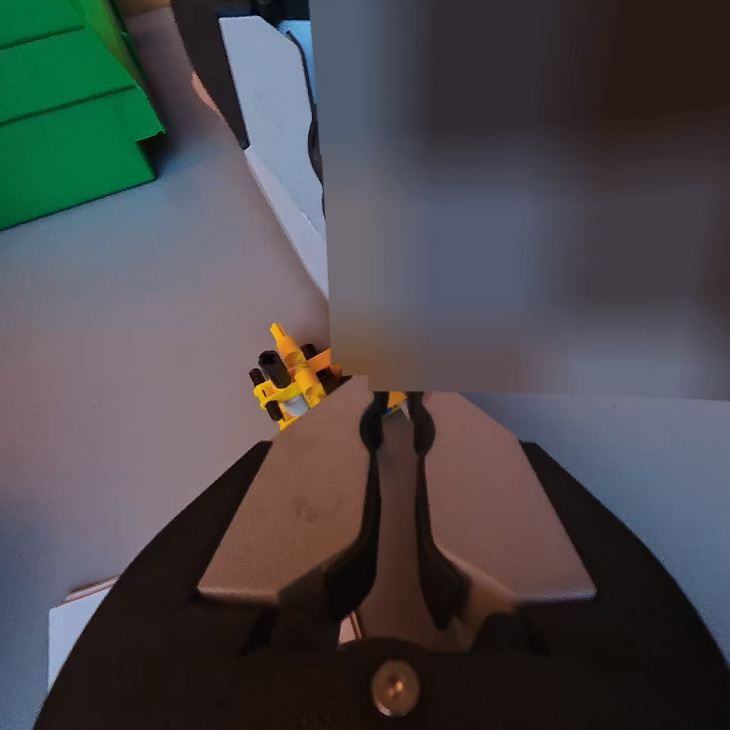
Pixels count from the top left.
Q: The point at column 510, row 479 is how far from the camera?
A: 8.1 cm.
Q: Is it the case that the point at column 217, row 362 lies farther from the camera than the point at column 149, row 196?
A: No.
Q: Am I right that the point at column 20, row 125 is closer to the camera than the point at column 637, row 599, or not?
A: No.
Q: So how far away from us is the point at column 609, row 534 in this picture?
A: 6.7 cm.
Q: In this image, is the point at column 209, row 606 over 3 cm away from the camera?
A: Yes.
